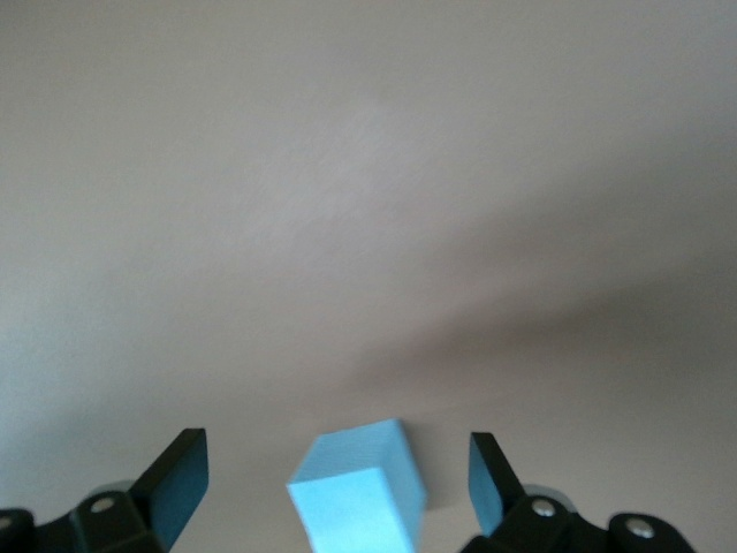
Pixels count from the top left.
> Tell me the horizontal and vertical moves to align the end effector with the blue block. Round it.
1 centimeter to the right, 6 centimeters down
> What is the depth gap between the gripper fingertips and the blue block, along the approach direction only? Round it.
7 centimeters
